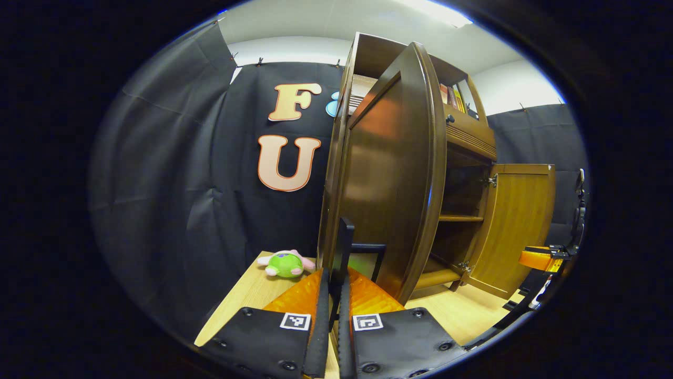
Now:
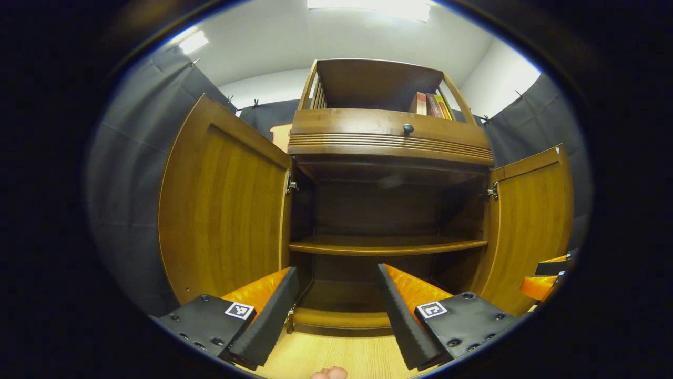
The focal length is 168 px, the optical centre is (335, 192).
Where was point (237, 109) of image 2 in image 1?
[238, 66]
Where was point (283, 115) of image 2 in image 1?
[291, 75]
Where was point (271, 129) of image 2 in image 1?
[276, 87]
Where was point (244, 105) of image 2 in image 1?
[247, 62]
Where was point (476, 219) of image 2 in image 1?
[473, 198]
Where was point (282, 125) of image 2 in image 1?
[289, 84]
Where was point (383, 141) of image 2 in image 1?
hidden
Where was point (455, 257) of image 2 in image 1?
[450, 228]
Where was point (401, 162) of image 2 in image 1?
hidden
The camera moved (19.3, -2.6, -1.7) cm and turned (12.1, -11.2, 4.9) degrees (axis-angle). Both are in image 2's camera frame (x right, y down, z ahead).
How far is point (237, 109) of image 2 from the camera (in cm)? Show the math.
Same point in image 1: (238, 66)
Lens distortion: too large to triangulate
Depth by eye ≈ 110.9 cm
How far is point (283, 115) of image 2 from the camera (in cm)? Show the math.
Same point in image 1: (291, 75)
Lens distortion: too large to triangulate
Depth by eye ≈ 102.3 cm
